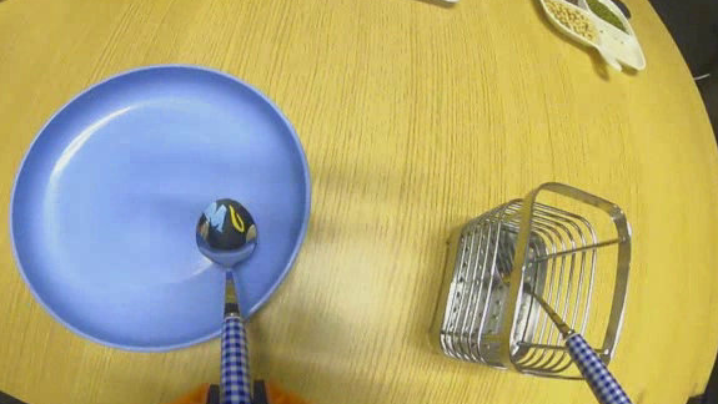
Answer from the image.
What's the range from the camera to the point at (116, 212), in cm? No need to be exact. 24 centimeters
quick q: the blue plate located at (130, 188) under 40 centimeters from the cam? yes
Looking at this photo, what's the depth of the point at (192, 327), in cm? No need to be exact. 21 centimeters
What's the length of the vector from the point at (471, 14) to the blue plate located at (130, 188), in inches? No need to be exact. 15 inches
